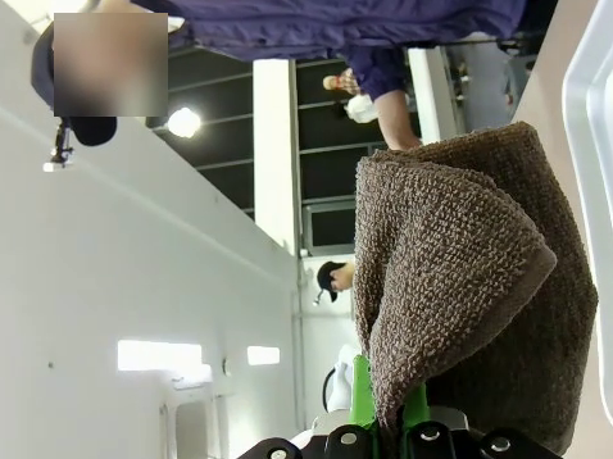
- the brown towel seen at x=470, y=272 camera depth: 4.2 in
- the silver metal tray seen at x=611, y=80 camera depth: 14.1 in
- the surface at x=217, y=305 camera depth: 150.1 in
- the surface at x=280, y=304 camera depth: 220.8 in
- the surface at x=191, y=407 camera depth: 122.0 in
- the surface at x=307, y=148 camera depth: 281.9 in
